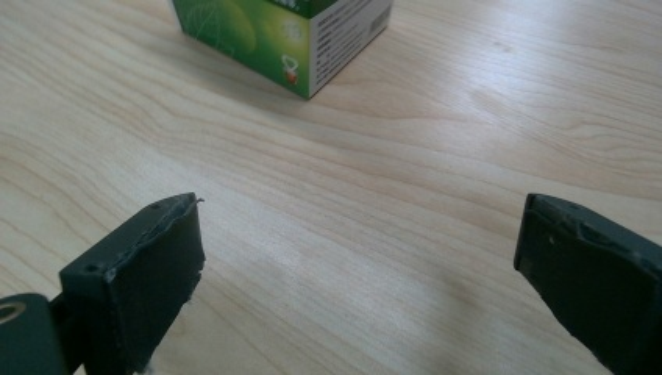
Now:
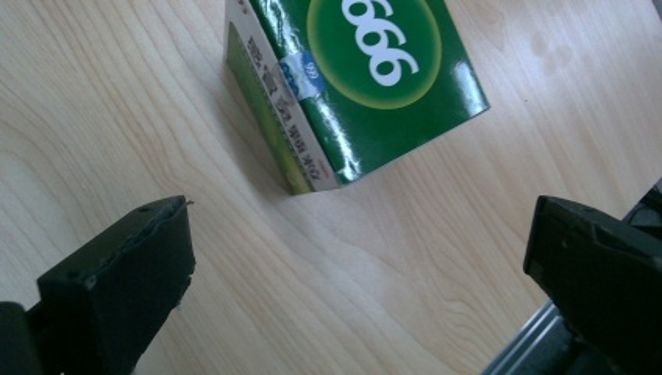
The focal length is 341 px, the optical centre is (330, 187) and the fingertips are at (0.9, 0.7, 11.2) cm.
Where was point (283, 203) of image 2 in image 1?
[301, 111]
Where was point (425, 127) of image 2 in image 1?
out of view
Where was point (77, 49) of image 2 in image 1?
[35, 73]
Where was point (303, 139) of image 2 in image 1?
out of view
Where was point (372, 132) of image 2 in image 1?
out of view
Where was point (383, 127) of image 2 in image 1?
out of view
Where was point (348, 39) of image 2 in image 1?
out of view
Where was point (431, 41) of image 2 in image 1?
out of view
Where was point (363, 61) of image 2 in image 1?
out of view
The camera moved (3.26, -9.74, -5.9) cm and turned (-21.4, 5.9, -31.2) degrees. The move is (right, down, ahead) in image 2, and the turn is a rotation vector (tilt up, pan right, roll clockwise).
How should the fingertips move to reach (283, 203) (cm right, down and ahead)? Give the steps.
Same point in image 1: (301, 111)
Lens distortion: small
Corrected for the turn = (301, 111) rotated by (21.4, -5.9, 31.2) degrees = (349, -53)
Shift in y = -53 - 203 = -256 px
Pixels from centre = -53 - 187 = -240 px
Depth = (focal length · move down - pixels from centre · move ahead) / shift = (341 · (-9.74) - (-240) · (-5.9)) / (-256) = (-3321.34 - 1416) / (-256) = -4737.34 / (-256) = 18.5 cm
Right of the camera = (x - centre x) · depth / focal length = (283 - 330) · 18.5 / 341 = -2.5 cm
Down from the camera = (y - centre y) · depth / focal length = (203 - 187) · 18.5 / 341 = 0.9 cm
Offset = (right, down, depth) - fingertips = (-2.5, 0.9, 18.5) - (0.9, 0.7, 11.2) = (-3.4, 0.2, 7.3) cm
If I closed now, would that point be between the fingertips? no
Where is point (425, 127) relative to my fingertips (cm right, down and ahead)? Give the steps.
Same point in image 1: out of view, so can't triangulate
Depth by eye ≈ 12.5 cm
Right of the camera = (x - centre x) · depth / focal length = (425 - 330) · 12.5 / 341 = 3.5 cm
Down from the camera = (y - centre y) · depth / focal length = (127 - 187) · 12.5 / 341 = -2.2 cm
Offset = (right, down, depth) - fingertips = (3.5, -2.2, 12.5) - (0.9, 0.7, 11.2) = (2.6, -2.9, 1.3) cm
If I closed now, would that point be between the fingertips? no
